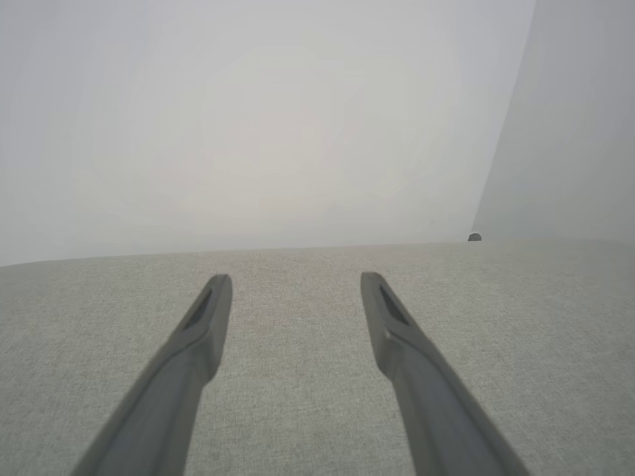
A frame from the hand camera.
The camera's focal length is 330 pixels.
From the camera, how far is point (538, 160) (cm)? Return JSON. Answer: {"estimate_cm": 69.6}
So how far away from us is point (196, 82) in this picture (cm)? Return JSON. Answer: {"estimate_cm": 48.4}
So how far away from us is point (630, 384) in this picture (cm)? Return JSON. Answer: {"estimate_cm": 25.9}
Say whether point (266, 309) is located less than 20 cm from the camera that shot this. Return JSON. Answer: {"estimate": false}
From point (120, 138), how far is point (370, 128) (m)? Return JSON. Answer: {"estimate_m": 0.418}
